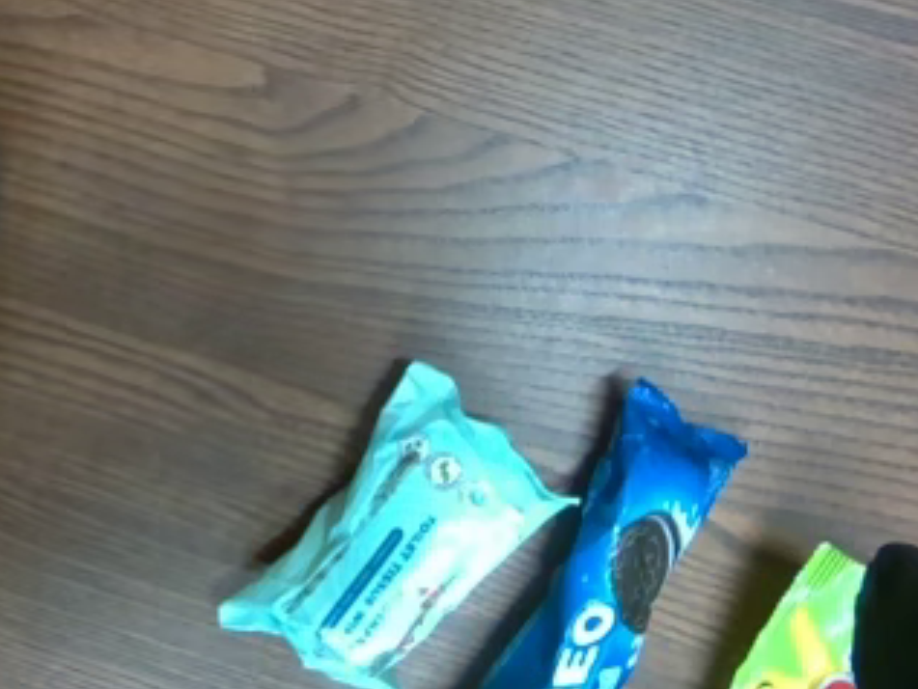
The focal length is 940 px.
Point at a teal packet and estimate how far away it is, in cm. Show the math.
Location: (444, 502)
Edges: (309, 667), (496, 428)
Apparent size = sqrt((496 - 309)^2 + (667 - 428)^2) = 303 px
Physical size: about 11.6 cm
Depth = focal length * physical size / apparent size = 940 * 11.6 / 303 = 36.0 cm
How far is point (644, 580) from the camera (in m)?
0.353
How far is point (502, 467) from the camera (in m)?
0.362
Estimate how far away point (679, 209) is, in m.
0.386
